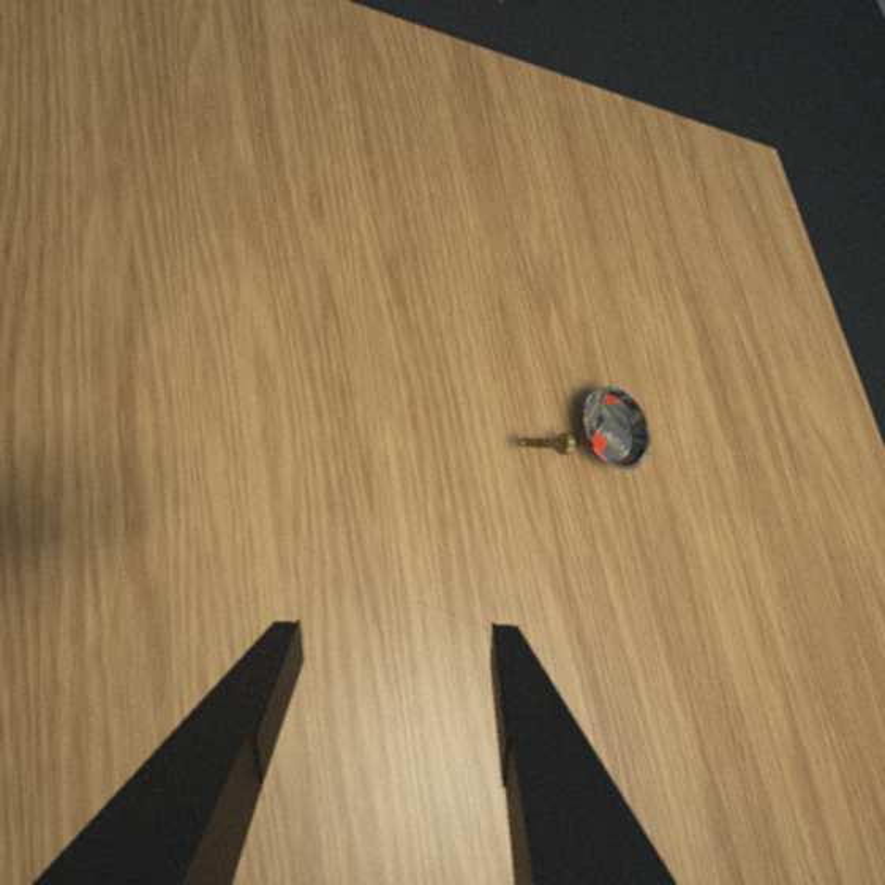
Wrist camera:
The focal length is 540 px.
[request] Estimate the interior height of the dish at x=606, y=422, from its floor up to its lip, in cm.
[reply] 0.9 cm.
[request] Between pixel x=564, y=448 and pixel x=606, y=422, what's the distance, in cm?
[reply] 5.2 cm.
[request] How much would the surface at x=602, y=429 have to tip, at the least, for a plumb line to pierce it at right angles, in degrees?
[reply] 0°.
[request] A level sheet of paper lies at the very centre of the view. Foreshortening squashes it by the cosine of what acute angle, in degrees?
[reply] 31°.
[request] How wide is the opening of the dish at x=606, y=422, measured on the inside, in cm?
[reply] 5.5 cm.
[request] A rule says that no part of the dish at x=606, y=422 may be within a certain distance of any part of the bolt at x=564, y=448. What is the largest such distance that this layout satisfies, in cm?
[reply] 1.3 cm.
